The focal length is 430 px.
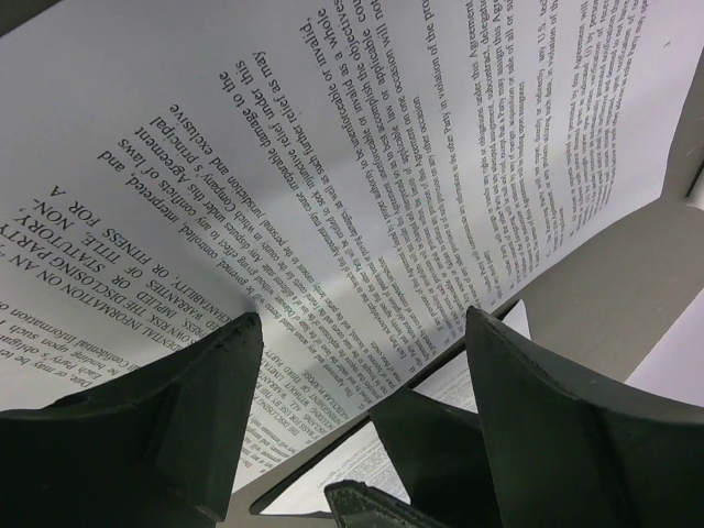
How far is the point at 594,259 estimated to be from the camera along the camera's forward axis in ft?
0.944

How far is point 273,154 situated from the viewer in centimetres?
11.2

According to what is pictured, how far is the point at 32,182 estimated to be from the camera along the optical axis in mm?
88

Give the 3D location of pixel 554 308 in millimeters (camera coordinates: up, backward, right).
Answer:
(-32, -313, 145)

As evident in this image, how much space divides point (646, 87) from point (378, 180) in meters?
0.134

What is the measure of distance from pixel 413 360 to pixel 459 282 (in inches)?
2.18

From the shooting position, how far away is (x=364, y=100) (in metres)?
0.115

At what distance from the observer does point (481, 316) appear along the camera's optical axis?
5.23 inches

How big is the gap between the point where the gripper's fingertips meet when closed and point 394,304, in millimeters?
45

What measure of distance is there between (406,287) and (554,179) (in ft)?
0.273

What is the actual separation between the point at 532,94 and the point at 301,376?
14.4 centimetres

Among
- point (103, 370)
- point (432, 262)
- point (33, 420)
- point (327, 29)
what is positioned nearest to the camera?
point (33, 420)

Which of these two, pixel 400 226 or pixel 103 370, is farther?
pixel 400 226

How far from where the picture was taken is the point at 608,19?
14.3cm

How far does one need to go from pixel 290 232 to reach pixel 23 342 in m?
0.076

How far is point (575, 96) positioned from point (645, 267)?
277 mm

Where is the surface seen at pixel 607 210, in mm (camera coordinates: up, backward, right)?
(31, -244, 143)

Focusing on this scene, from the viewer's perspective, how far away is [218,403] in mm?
107

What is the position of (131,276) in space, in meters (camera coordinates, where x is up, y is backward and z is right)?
(-0.003, -0.114, -0.061)

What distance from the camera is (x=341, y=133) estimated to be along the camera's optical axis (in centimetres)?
11.9

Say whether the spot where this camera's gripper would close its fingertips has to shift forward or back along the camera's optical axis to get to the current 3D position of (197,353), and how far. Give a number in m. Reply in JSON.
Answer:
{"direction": "back", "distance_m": 0.047}

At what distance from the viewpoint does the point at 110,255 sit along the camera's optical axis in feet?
0.351

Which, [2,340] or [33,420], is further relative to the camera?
[2,340]

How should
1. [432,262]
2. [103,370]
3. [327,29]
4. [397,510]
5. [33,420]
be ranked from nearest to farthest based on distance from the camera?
1. [33,420]
2. [327,29]
3. [103,370]
4. [397,510]
5. [432,262]

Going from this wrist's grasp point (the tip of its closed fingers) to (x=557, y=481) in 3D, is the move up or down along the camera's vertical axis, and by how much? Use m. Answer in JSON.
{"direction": "down", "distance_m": 0.020}

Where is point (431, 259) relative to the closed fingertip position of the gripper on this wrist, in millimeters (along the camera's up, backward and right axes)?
(22, -34, 31)

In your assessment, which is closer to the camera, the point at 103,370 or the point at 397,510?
the point at 103,370
